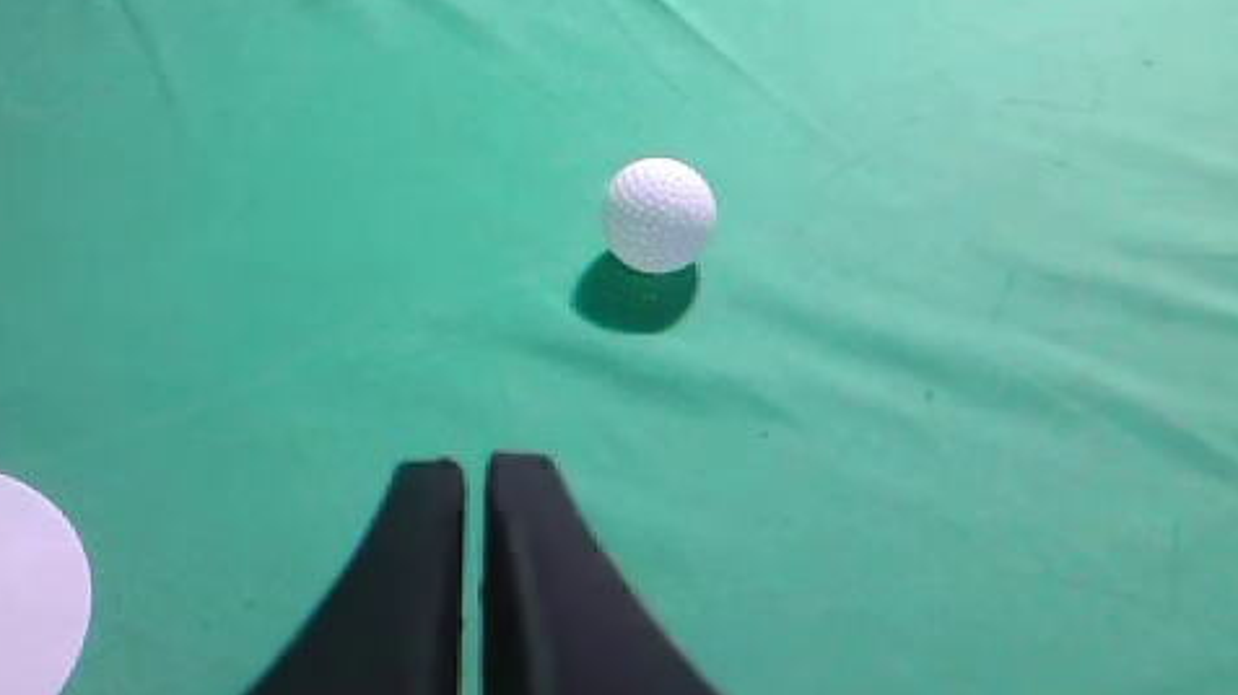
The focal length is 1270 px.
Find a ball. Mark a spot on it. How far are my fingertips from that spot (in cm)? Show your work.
Where the fingertips would meet: at (480, 555), depth ≈ 12.0 cm
Ball: at (660, 203), depth ≈ 43.0 cm
Ahead = object depth - fingertip depth = 43.0 - 12.0 = 31.0 cm
Right of the fingertips ≈ 6.7 cm
Down from the fingertips ≈ -3.7 cm
Distance = sqrt(ahead^2 + right^2 + down^2) = sqrt(31.0^2 + 6.7^2 + (-3.7)^2) = 31.9 cm
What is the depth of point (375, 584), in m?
0.092
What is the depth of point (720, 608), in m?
0.352
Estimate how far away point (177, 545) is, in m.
0.386
